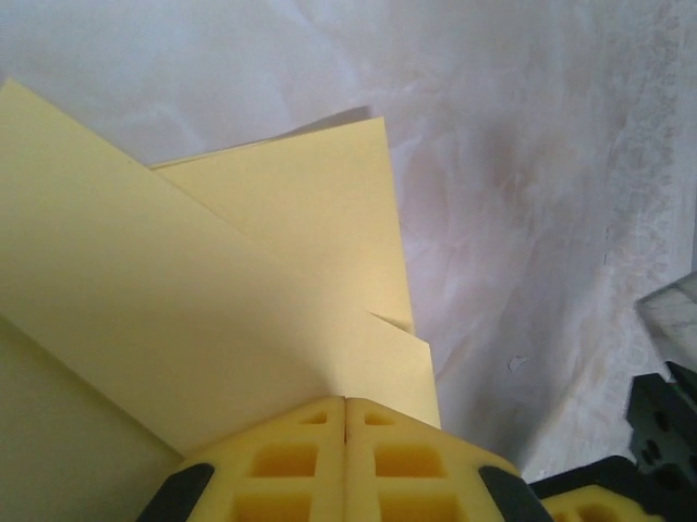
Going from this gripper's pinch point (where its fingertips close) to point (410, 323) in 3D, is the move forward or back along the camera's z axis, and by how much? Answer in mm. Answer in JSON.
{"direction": "forward", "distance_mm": 17}

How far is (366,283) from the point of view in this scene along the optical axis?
9.7 centimetres

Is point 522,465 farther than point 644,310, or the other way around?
point 522,465

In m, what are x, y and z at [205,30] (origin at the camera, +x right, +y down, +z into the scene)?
(-0.022, -0.037, 0.068)

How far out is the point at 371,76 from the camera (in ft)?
0.31

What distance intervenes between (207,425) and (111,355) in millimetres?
21

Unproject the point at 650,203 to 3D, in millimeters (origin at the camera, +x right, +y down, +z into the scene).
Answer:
(221, -43, 302)

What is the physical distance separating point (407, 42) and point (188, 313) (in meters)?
0.08

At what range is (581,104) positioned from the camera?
18.7cm

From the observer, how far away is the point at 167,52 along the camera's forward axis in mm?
64

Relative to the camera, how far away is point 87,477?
0.204ft

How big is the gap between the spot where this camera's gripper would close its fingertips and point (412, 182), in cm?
6.0

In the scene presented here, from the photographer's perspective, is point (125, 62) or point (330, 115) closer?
point (125, 62)

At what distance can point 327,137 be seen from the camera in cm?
8.7

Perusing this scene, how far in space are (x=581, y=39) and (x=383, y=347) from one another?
16.7 cm

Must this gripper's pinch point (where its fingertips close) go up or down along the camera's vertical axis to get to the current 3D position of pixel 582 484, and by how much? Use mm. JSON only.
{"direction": "down", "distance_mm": 34}

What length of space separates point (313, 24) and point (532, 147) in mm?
105

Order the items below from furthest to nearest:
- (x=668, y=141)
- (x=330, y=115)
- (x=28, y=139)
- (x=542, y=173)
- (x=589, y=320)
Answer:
(x=668, y=141) > (x=589, y=320) > (x=542, y=173) > (x=330, y=115) > (x=28, y=139)

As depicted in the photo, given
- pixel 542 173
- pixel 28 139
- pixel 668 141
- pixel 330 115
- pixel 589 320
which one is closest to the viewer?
pixel 28 139

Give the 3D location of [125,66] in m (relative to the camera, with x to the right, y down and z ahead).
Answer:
(-0.031, -0.028, 0.060)

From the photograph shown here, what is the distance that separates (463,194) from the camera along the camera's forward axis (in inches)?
4.98

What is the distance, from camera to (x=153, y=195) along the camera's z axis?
0.07 m

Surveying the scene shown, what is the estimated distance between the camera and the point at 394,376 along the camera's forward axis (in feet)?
0.35

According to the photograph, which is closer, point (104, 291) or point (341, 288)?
point (104, 291)

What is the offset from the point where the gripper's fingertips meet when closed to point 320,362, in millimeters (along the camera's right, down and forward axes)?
(-5, -14, -5)
